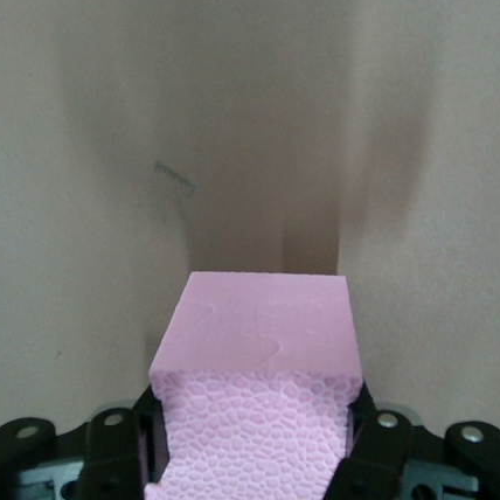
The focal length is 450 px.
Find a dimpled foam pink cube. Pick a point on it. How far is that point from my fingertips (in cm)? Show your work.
Where the fingertips would meet: at (262, 395), depth ≈ 16.4 cm
Dimpled foam pink cube: at (257, 376), depth ≈ 12.2 cm
Forward = object depth - fingertip depth = 12.2 - 16.4 = -4.2 cm
Right of the fingertips ≈ 0.1 cm
Down from the fingertips ≈ -2.1 cm
Distance = sqrt(forward^2 + right^2 + down^2) = sqrt((-4.2)^2 + 0.1^2 + (-2.1)^2) = 4.7 cm
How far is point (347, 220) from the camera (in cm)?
18.8
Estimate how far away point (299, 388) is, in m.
0.123
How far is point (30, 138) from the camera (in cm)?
19.7
